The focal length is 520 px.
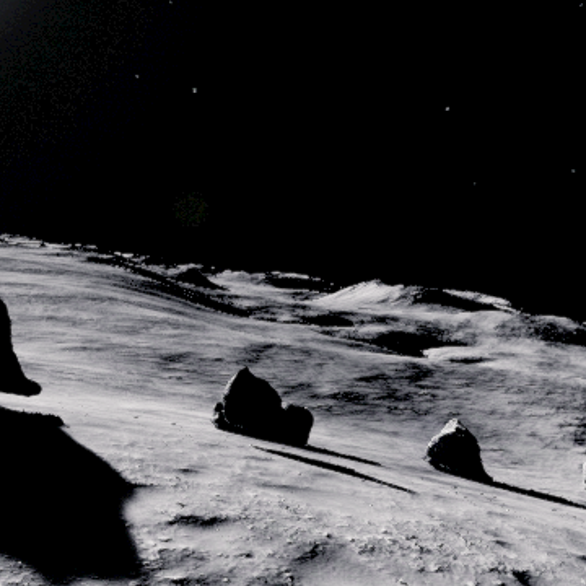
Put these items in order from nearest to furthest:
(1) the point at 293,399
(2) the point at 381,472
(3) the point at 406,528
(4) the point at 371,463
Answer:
(3) the point at 406,528, (2) the point at 381,472, (4) the point at 371,463, (1) the point at 293,399

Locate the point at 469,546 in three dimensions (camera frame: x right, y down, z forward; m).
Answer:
(2.04, 2.97, 5.93)

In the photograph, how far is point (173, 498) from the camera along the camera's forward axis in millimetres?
5401

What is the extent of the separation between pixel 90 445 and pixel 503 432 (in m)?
40.3

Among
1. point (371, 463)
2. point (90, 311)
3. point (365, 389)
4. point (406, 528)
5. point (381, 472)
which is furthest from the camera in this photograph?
point (90, 311)

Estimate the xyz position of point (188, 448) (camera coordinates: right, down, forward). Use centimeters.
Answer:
(-174, 264, 855)

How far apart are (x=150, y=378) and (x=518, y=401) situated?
125 ft

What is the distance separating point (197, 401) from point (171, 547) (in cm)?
2675

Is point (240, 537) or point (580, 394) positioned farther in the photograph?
point (580, 394)

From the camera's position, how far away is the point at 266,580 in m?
3.95

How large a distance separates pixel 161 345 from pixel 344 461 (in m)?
39.5

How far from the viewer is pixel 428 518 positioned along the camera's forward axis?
697 centimetres

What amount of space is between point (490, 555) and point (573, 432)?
149 feet

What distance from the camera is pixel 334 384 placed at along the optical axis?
47.4m

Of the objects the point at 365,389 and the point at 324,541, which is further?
the point at 365,389

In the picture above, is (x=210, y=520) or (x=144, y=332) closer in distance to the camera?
(x=210, y=520)

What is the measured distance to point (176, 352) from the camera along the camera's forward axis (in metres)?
49.4

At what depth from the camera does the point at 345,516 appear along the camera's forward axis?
612 cm

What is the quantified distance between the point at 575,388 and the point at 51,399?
64.6 metres

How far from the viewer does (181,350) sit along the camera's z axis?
1996 inches

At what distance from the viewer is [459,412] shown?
45222 millimetres

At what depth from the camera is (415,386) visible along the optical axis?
5278 cm

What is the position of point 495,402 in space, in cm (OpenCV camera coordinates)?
(2005, 1125, 5123)
